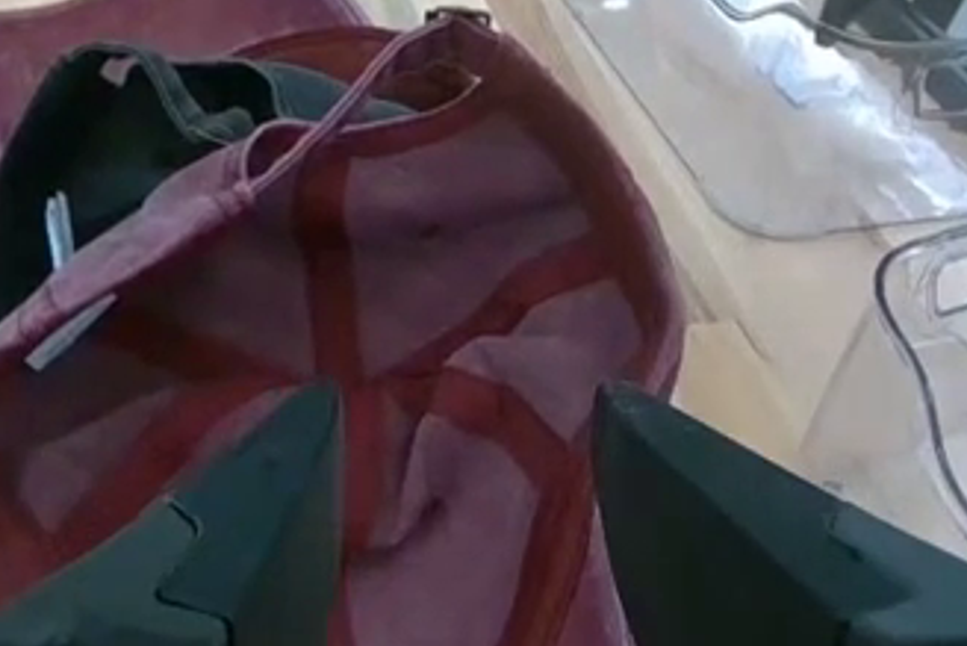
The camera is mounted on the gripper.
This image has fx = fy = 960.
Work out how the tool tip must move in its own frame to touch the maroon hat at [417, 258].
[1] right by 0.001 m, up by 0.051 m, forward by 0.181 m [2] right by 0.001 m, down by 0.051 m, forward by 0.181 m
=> 2
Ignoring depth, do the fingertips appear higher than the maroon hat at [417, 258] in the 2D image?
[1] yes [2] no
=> 2
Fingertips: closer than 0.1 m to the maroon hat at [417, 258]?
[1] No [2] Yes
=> 1
